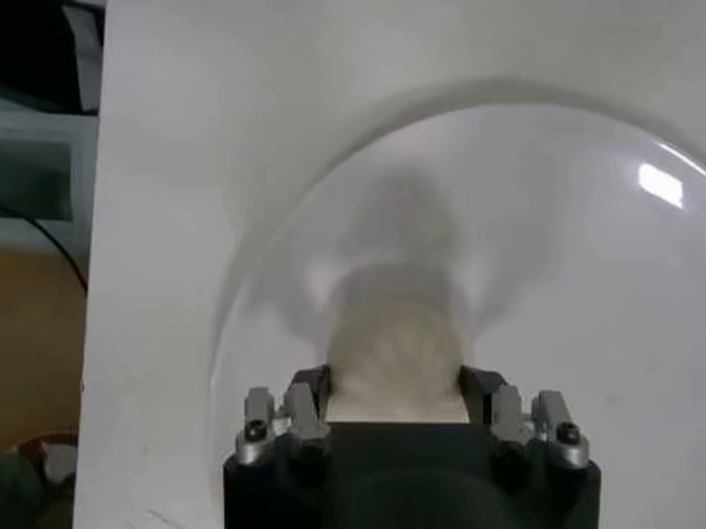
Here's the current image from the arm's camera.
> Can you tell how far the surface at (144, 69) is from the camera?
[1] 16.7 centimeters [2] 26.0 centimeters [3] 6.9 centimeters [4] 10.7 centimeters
[2] 26.0 centimeters
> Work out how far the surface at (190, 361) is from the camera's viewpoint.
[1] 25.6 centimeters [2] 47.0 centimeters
[1] 25.6 centimeters
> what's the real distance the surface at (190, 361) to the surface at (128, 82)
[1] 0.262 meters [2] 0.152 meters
[2] 0.152 meters
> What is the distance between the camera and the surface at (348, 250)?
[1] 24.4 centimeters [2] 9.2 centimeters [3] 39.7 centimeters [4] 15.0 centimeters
[1] 24.4 centimeters
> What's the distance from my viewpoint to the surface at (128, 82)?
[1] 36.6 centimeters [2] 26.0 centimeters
[2] 26.0 centimeters
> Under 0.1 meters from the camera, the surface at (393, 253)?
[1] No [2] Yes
[1] No
